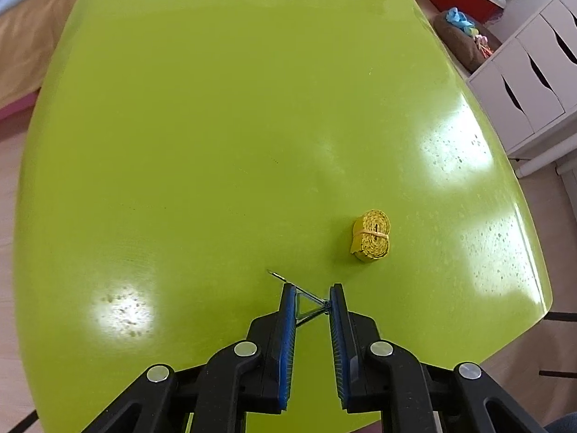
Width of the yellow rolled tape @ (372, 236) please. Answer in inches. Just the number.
0.9
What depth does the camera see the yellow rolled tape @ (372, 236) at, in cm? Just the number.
15.9
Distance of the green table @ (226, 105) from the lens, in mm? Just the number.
174
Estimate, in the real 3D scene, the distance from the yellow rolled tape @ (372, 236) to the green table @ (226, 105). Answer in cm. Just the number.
12.7
